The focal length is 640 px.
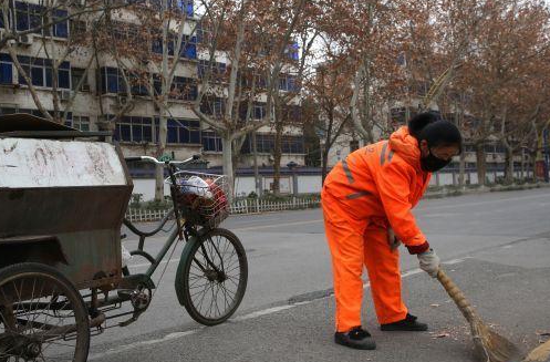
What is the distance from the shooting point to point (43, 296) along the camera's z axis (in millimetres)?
3231

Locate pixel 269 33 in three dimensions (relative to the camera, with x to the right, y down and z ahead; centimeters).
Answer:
(-22, -561, 2424)

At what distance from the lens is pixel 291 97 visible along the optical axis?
31249mm

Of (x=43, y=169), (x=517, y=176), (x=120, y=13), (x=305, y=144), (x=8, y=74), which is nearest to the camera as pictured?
(x=43, y=169)

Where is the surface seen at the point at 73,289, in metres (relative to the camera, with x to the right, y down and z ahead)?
(-1.05, 0.57, 3.27)

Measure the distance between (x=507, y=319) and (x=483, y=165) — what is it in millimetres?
45104

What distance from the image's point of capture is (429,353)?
438 centimetres

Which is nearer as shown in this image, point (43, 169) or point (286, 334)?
point (43, 169)

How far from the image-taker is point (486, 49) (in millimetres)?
36827

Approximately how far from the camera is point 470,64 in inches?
1458

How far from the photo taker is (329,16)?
24.3m

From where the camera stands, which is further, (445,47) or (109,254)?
(445,47)

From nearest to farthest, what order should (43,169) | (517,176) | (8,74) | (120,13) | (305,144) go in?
(43,169) → (120,13) → (8,74) → (305,144) → (517,176)

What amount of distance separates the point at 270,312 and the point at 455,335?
1.59 metres

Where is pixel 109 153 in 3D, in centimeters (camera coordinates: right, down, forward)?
(-98, -16, 369)

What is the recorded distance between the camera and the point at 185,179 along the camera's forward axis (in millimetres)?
4631

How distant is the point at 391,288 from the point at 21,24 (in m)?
29.6

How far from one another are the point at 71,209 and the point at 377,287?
8.07 feet

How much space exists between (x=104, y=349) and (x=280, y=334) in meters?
1.30

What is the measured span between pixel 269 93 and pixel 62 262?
20999 millimetres

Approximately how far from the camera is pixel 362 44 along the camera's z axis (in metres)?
25.3

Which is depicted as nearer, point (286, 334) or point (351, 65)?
point (286, 334)

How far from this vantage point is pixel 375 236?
478 centimetres
